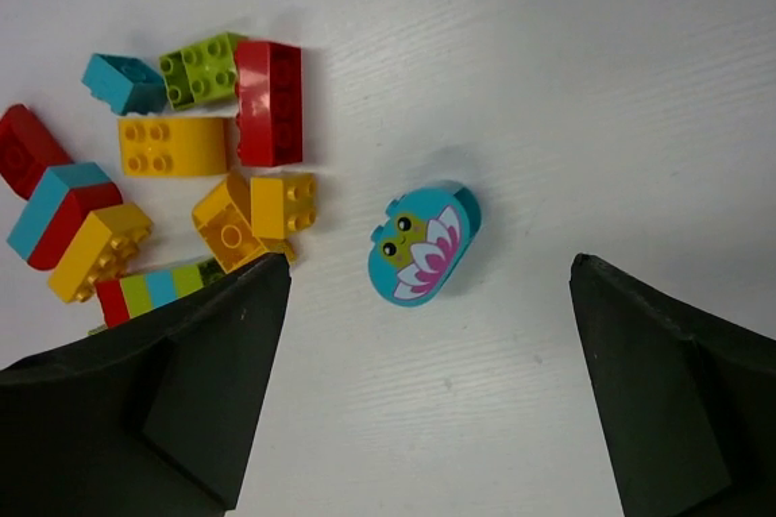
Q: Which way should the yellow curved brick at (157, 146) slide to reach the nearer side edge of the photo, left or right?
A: left
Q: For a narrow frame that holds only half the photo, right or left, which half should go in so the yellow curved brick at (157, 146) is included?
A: left
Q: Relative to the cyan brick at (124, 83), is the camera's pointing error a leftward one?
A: no
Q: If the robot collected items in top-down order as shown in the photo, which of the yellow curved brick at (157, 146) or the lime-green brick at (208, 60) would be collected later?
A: the yellow curved brick
